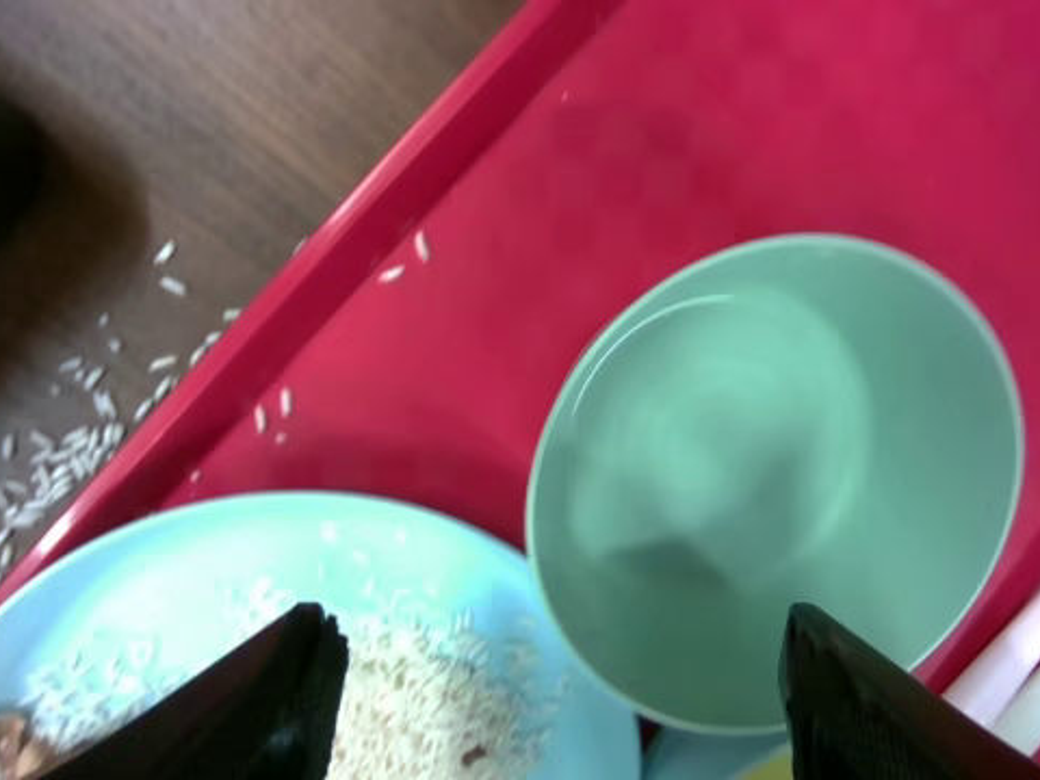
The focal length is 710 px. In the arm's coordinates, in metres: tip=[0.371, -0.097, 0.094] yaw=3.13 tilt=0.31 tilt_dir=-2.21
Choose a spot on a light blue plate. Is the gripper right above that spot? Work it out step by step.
Light blue plate: at (159, 586)
Where the gripper would land: (491, 439)
Offset right in the image ~ -0.087 m
Offset up in the image ~ -0.034 m
Image right, in the arm's axes = (cos(yaw), sin(yaw)) = (cos(3.13), sin(3.13)) = (-1.000, 0.012)
Image up, in the arm's axes = (-sin(yaw), cos(yaw)) = (-0.012, -1.000)
Move = offset right * image right + offset up * image up = -0.087 * (-1.000, 0.012) + (-0.034) * (-0.012, -1.000) = (0.087, 0.033) m
Target = tip + move = (0.371, -0.097) + (0.087, 0.033) = (0.458, -0.064) m
Distance to move = sqrt(0.087**2 + 0.033**2) = 0.093 m
Lined up (within 0.02 m)? 0.093 >= 0.02, so no
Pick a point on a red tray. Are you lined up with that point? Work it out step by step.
Red tray: at (1002, 133)
Where the gripper would land: (491, 439)
Offset right in the image ~ 0.146 m
Offset up in the image ~ 0.085 m
Image right, in the arm's axes = (cos(yaw), sin(yaw)) = (cos(3.13), sin(3.13)) = (-1.000, 0.012)
Image up, in the arm's axes = (-sin(yaw), cos(yaw)) = (-0.012, -1.000)
Move = offset right * image right + offset up * image up = 0.146 * (-1.000, 0.012) + 0.085 * (-0.012, -1.000) = (-0.147, -0.083) m
Target = tip + move = (0.371, -0.097) + (-0.147, -0.083) = (0.224, -0.180) m
Distance to move = sqrt((-0.147)**2 + (-0.083)**2) = 0.169 m
Lined up (within 0.02 m)? 0.169 >= 0.02, so no
